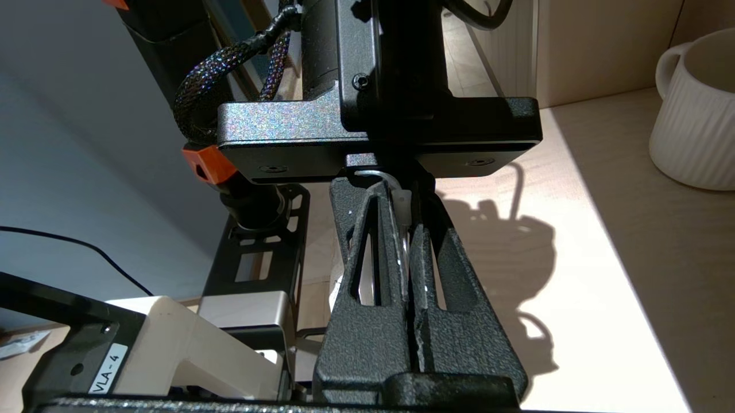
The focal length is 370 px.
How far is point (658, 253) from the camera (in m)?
0.29
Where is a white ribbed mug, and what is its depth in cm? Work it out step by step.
Pixel: (695, 114)
Opposite edges: (691, 42), (691, 186)
Size in pixels = 186 - 42 = 144 px
True size ≈ 11.7 cm
Distance = focal length · true size / size in pixels = 370 · 11.7 / 144 = 30.1 cm
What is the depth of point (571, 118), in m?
0.41
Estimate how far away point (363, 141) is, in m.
0.14
